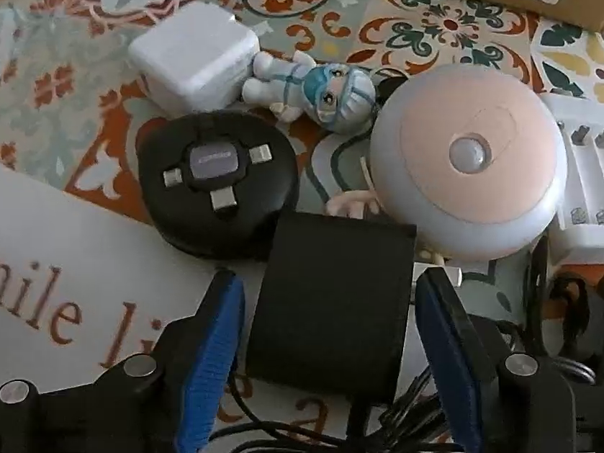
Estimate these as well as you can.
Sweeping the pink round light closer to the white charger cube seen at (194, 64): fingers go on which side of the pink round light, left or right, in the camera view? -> Right.
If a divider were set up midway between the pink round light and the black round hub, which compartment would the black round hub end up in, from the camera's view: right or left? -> Left.
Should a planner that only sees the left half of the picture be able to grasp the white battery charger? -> No.
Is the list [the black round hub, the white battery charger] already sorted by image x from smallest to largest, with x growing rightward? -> Yes.
